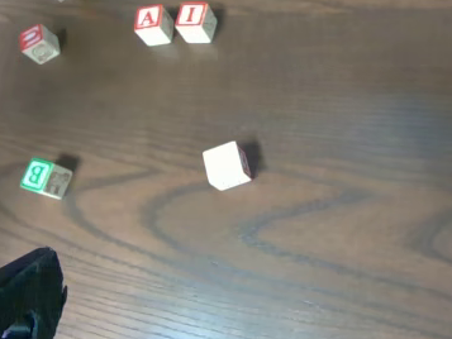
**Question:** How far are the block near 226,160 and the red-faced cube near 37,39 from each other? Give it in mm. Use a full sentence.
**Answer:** The block near 226,160 and the red-faced cube near 37,39 sit about 288 mm from each other.

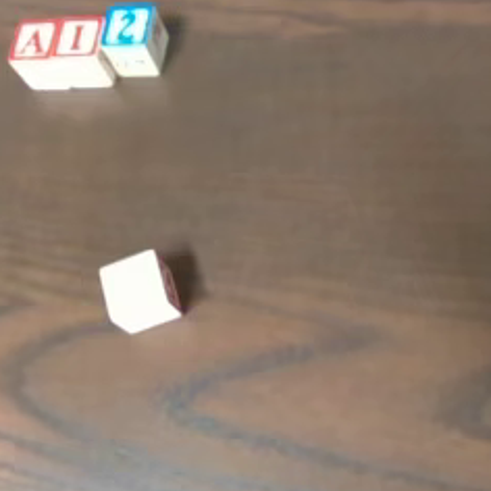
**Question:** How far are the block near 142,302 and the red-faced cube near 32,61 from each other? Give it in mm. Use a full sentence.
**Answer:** The block near 142,302 and the red-faced cube near 32,61 sit about 178 mm from each other.

